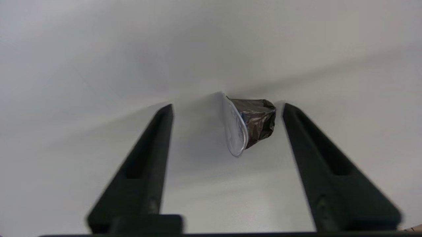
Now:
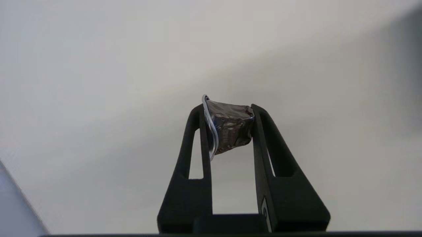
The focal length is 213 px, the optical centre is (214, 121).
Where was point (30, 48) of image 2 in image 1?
out of view
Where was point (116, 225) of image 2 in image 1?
[8, 156]
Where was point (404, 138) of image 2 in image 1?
out of view
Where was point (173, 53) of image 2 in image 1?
out of view
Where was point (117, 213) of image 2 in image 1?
[1, 136]
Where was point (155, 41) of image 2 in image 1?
out of view
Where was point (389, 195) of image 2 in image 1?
out of view
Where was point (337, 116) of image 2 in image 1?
out of view
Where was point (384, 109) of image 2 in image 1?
out of view
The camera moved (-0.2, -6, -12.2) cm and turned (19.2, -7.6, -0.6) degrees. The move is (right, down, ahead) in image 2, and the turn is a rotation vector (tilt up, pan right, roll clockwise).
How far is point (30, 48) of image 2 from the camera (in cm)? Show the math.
Match in image 1: out of view, so can't triangulate
Depth by eye ≈ 23.2 cm
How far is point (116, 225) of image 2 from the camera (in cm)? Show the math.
Match in image 1: (8, 156)
Lens distortion: small
Corrected for the turn = (8, 156) rotated by (-19.2, 7.6, 0.6) degrees = (38, 225)
Disparity in x = 38 - 116 = -78 px
Pixels from centre = 38 - 214 = -176 px
Depth = (focal length * move right - pixels from centre * move ahead) / disparity = (213 * (-0.2) - (-176) * (-12.2)) / (-78) = (-42.6 - 2147.2) / (-78) = -2189.8 / (-78) = 28.1 cm
